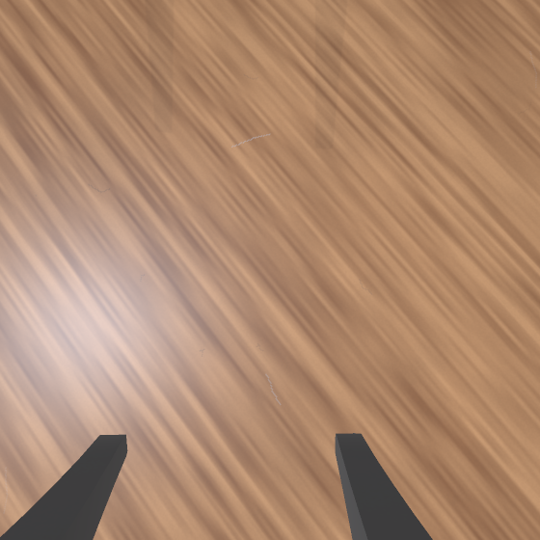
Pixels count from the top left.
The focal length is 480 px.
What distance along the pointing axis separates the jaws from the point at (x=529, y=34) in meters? 0.105
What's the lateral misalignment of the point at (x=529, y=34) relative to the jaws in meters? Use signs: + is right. 0.122
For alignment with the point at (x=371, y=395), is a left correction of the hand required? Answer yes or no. no
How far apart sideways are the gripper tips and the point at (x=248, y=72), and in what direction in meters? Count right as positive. 0.002
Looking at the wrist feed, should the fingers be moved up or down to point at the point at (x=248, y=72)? up
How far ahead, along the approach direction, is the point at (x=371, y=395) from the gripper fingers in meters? 0.049
